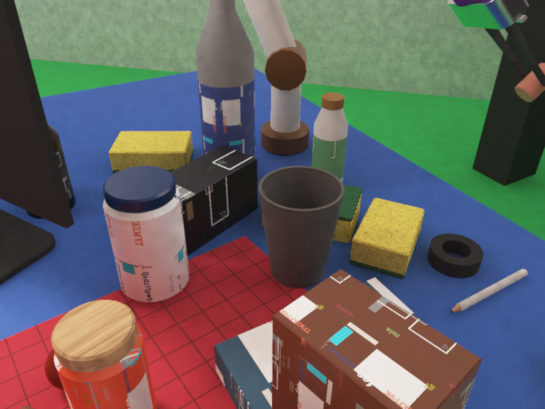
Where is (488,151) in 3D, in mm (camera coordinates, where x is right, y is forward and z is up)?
(1108, 2518, 271)

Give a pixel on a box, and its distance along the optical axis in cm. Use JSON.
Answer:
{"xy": [215, 193], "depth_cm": 57.9}

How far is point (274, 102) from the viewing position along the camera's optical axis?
76.2 cm

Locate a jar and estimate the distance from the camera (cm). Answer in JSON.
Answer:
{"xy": [146, 232], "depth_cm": 45.9}

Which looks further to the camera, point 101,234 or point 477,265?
point 101,234

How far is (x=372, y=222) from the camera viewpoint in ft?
1.89

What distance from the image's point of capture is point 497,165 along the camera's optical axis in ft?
8.17

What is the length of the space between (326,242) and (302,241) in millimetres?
30

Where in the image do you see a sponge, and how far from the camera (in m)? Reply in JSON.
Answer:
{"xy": [387, 238], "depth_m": 0.550}

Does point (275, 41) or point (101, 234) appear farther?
point (275, 41)

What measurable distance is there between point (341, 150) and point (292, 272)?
0.23m

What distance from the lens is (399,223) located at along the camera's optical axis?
1.880ft

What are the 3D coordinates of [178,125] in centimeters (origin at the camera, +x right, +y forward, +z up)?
(-17.0, 88.5, 14.2)

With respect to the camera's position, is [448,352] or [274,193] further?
[274,193]

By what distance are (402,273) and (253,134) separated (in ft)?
0.93

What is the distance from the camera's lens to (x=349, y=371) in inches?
9.45

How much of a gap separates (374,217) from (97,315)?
1.139 ft

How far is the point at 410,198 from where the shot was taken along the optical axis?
0.69 meters

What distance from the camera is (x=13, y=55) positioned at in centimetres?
31.7

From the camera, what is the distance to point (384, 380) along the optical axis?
0.773 feet
